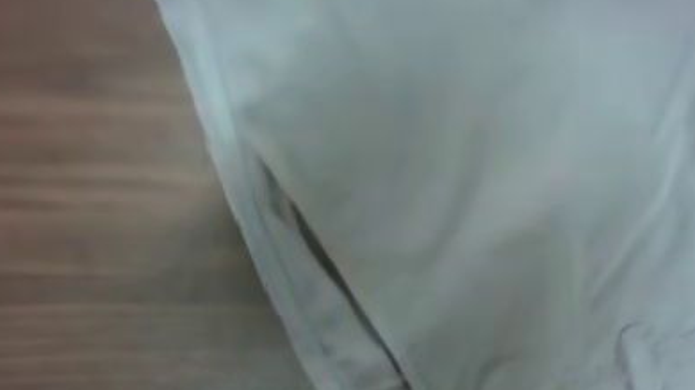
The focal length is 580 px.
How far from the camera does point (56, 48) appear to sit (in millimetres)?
224

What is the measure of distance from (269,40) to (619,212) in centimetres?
16.3

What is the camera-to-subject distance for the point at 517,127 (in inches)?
9.39

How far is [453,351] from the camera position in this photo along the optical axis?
0.249 m

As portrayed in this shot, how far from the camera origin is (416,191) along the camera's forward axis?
23.9 centimetres

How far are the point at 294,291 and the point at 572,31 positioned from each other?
15.6 centimetres

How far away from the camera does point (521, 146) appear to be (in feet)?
0.786

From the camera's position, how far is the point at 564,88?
0.238 metres

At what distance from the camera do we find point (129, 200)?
23.3 centimetres

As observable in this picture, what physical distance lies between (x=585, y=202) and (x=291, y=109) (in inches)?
5.12

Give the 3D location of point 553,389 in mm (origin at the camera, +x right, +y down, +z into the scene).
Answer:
(94, 89, 255)

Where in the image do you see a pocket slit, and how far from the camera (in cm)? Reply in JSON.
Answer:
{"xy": [316, 248], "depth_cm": 24.0}

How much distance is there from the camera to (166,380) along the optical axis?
243 mm

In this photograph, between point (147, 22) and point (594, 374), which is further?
point (594, 374)

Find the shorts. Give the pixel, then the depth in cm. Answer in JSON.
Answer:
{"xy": [558, 150], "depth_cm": 24.1}

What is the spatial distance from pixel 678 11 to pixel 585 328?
140mm

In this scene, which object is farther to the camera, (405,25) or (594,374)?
(594,374)

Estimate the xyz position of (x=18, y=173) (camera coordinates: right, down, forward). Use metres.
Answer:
(-0.126, -0.008, 0.229)

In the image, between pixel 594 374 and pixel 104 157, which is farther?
pixel 594 374
